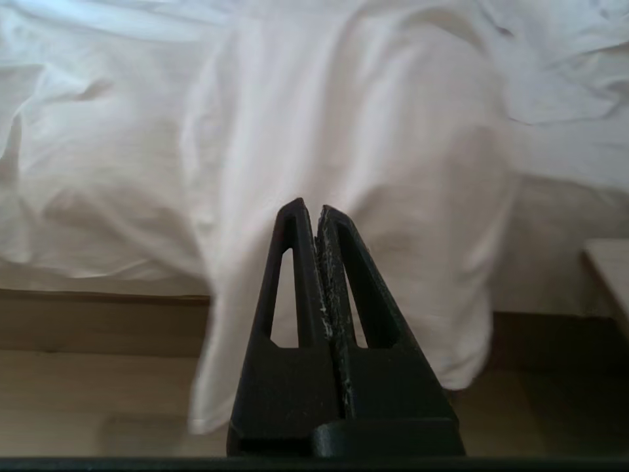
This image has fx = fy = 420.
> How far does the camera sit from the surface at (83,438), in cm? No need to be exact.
79 centimeters
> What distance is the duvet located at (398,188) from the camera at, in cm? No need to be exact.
36 centimeters
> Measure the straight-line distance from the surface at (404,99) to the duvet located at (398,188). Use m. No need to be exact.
0.08 meters
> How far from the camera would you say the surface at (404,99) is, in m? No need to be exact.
0.37 meters
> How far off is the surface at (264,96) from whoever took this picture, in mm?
407 millimeters
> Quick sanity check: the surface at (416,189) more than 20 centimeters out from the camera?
yes
